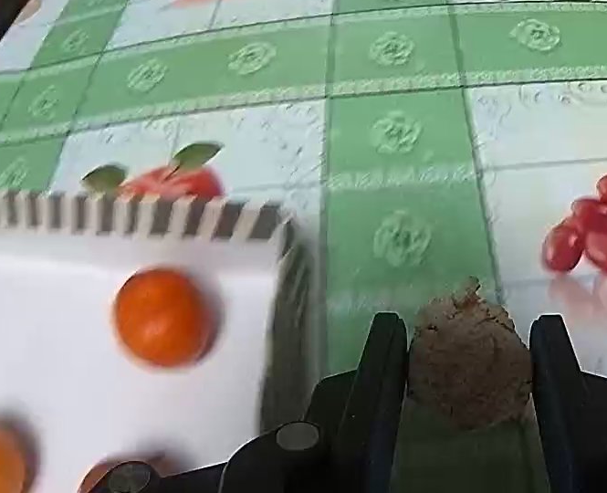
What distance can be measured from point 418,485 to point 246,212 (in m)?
0.095

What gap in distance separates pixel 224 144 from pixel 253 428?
12.0cm

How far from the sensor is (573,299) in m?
0.167

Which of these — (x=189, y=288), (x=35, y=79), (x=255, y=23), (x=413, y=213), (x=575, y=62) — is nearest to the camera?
(x=189, y=288)

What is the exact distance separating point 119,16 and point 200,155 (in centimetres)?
14.7

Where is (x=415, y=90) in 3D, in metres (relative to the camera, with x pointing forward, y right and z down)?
(0.229, 0.046, -0.066)

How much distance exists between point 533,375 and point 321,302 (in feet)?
0.303

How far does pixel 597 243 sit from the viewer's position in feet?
0.572

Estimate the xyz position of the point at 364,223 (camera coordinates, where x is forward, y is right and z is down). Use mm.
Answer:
(201, 22, -8)

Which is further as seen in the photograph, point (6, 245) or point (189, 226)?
point (6, 245)

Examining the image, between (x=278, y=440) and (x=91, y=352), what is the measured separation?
13.3cm

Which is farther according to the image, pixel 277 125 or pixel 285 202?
pixel 277 125

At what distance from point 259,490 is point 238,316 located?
0.382 ft

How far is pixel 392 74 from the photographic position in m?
0.237

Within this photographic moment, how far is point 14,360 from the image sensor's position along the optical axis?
0.199m

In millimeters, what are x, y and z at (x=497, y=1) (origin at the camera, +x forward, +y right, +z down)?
(251, 93, -124)

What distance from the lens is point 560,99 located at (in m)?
0.210

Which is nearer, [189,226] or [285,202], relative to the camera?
[189,226]

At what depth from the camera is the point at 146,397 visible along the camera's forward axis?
18.1 centimetres

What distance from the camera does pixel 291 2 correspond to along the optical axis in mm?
283

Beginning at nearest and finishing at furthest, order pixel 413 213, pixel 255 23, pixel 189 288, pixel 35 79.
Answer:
pixel 189 288
pixel 413 213
pixel 255 23
pixel 35 79

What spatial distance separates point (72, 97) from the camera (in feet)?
0.925

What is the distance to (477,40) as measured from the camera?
0.239 metres
